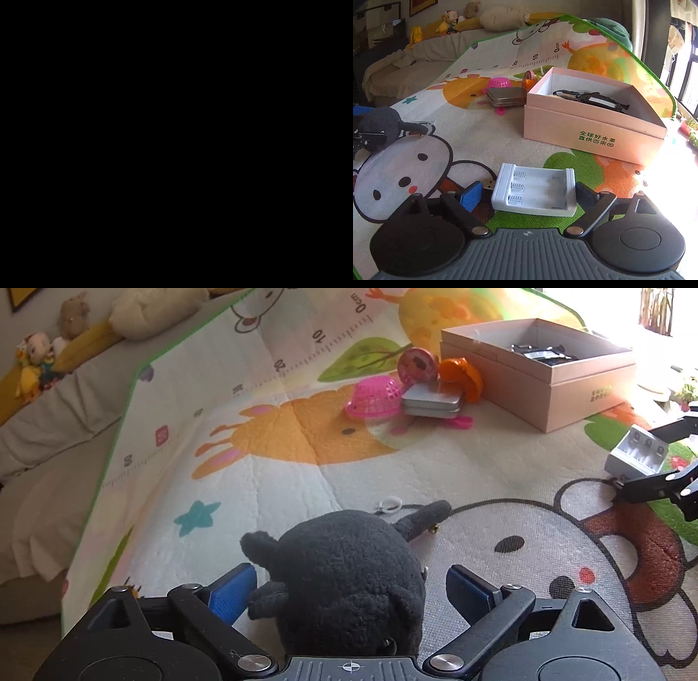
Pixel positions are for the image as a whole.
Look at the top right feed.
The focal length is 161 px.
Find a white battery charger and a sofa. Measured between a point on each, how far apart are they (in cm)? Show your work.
White battery charger: at (536, 192), depth ≈ 12.5 cm
Sofa: at (407, 65), depth ≈ 137.7 cm
Offset across the image ≈ 179.9 cm
Depth offset = 137.7 − 12.5 = 125.2 cm
Total distance = √(offset across the image² + depth offset²) = √(179.9² + 125.2²) = 219.2 cm
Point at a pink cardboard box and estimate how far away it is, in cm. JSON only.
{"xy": [590, 134], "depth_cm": 19.0}
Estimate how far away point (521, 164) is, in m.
0.192
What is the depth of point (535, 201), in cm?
11.9
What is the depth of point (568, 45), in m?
0.467
